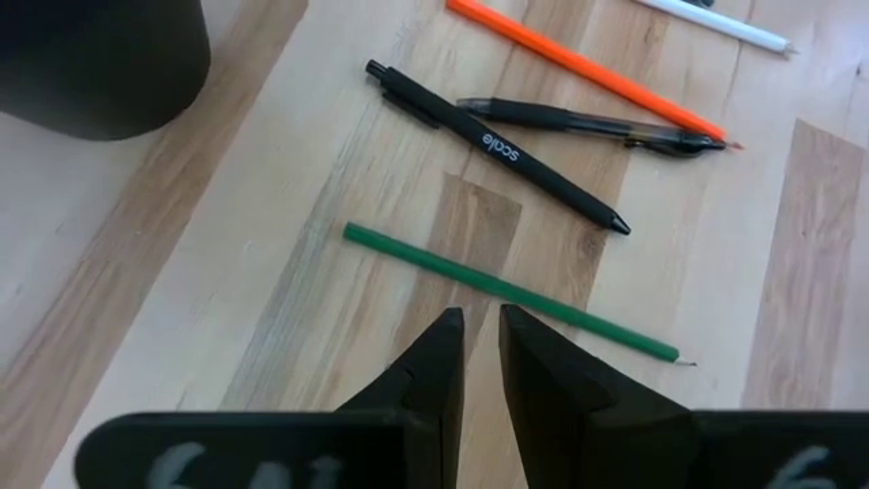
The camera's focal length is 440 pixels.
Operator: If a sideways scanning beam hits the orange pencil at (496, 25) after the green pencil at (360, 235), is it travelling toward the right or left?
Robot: Right.
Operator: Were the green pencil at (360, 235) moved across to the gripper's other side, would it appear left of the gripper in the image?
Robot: No.
